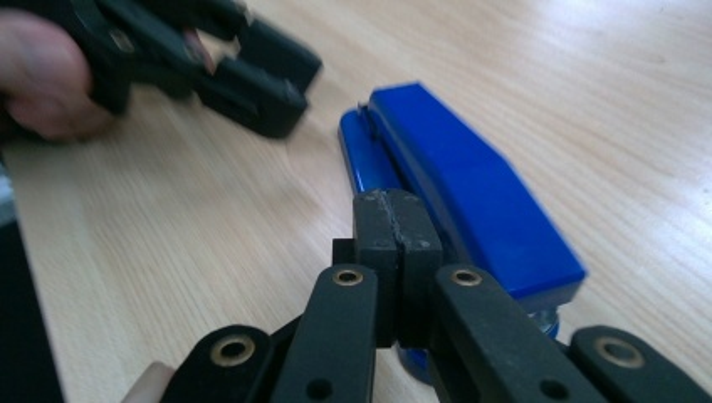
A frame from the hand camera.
What depth would a depth sensor at the camera report for pixel 326,217?
1: 14.0 inches
2: 6.5 inches
Answer: 2
Which object has the greater depth, pixel 68,214 or pixel 549,120?
1: pixel 68,214
2: pixel 549,120
Answer: 2
For this photo, is pixel 296,309 or pixel 529,256 closer to the camera?
1: pixel 529,256
2: pixel 296,309
Answer: 1
How far away from the viewer does pixel 382,276 sit?
1: 2.9 inches
2: 5.6 inches
Answer: 1
what is distance between pixel 549,120 and pixel 326,217
1: 5.4 inches
2: 3.5 inches
Answer: 1
